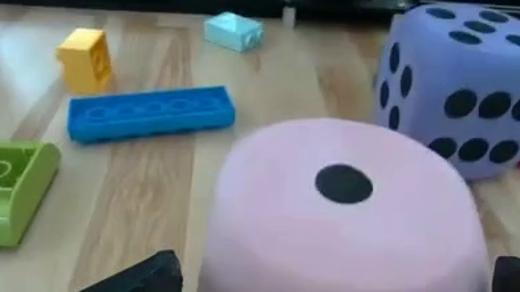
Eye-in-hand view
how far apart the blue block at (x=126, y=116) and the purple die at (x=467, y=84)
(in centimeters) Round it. 19
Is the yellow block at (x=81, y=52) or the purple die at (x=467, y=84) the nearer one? purple die
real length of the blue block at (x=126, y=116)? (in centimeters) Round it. 10
